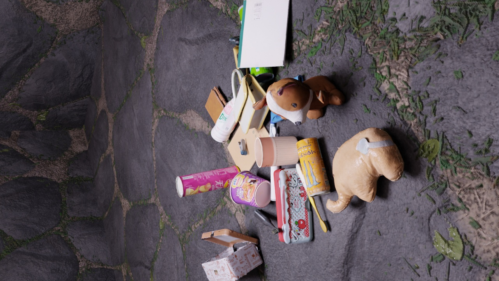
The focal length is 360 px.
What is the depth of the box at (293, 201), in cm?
98.0
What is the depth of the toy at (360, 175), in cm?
79.6
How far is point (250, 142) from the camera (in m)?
1.194
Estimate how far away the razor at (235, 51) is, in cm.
117.9
